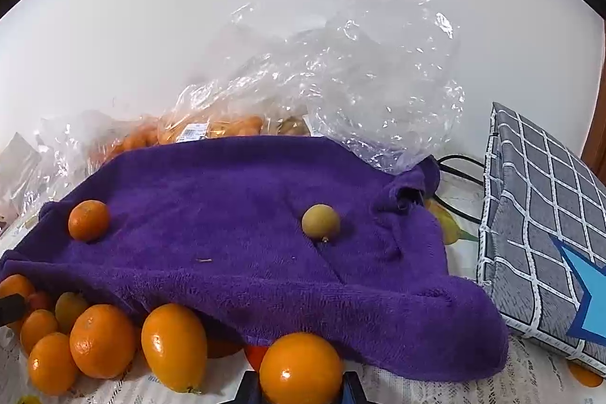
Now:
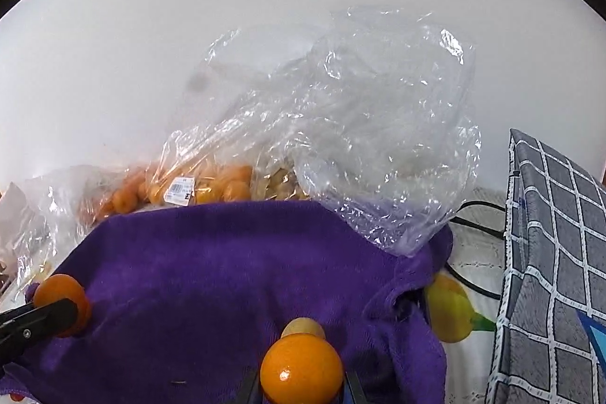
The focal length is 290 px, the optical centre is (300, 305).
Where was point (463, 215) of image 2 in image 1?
[449, 164]
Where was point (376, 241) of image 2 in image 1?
[377, 165]
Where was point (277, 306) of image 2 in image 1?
[293, 208]
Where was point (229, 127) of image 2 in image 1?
[242, 83]
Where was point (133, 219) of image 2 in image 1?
[150, 151]
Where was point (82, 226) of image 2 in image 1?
[93, 166]
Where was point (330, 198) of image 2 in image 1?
[337, 135]
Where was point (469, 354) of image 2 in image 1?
[458, 254]
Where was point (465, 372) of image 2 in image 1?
[457, 263]
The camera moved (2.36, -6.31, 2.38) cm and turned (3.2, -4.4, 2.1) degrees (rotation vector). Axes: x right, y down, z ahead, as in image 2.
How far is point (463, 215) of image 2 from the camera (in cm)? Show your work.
In image 1: (449, 164)
Lens distortion: too large to triangulate
Estimated depth ≈ 24.3 cm
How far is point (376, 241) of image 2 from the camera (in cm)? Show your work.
In image 1: (377, 165)
Lens distortion: too large to triangulate
Estimated depth ≈ 19.2 cm
